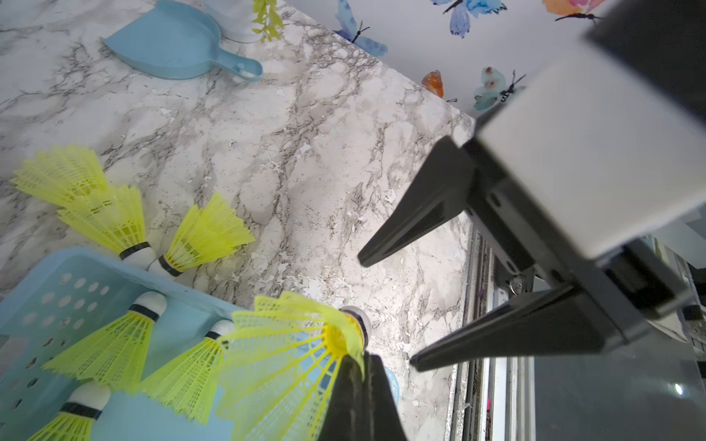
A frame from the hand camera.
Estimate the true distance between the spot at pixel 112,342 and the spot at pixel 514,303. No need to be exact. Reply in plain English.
Straight-line distance, the spot at pixel 112,342 to the spot at pixel 514,303: 30cm.

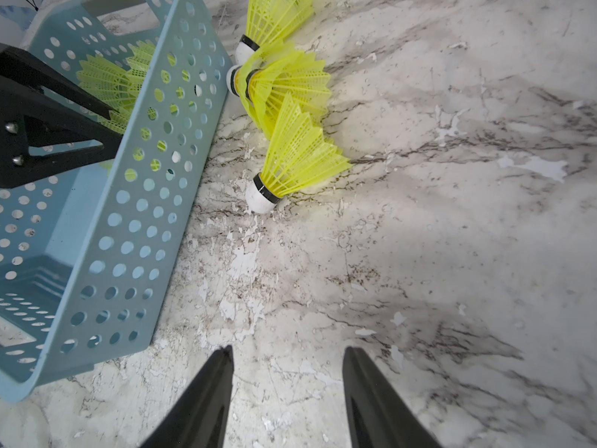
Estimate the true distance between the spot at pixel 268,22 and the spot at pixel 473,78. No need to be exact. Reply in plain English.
Straight-line distance, the spot at pixel 268,22 to the spot at pixel 473,78: 17cm.

